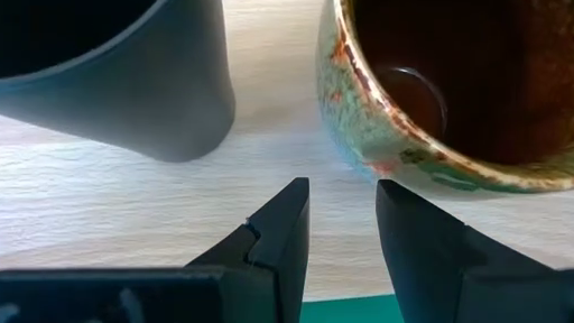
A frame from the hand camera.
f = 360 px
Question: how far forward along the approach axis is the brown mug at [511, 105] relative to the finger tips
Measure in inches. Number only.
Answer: 2.3

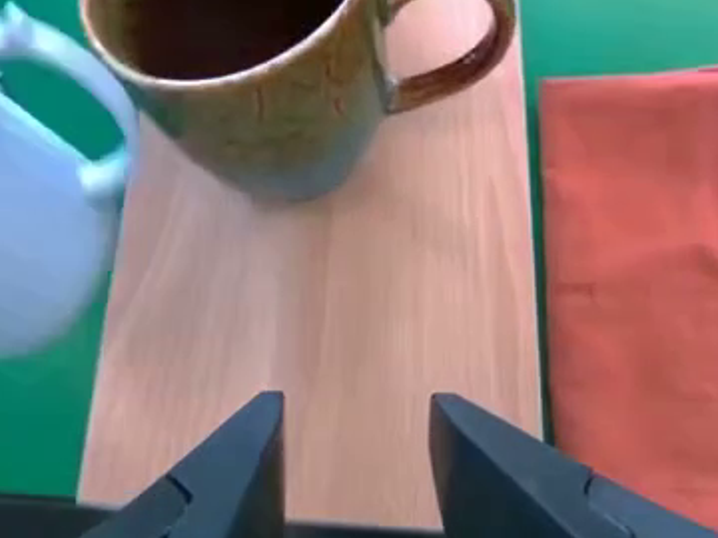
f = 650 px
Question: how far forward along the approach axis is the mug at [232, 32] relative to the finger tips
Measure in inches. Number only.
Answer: 7.6

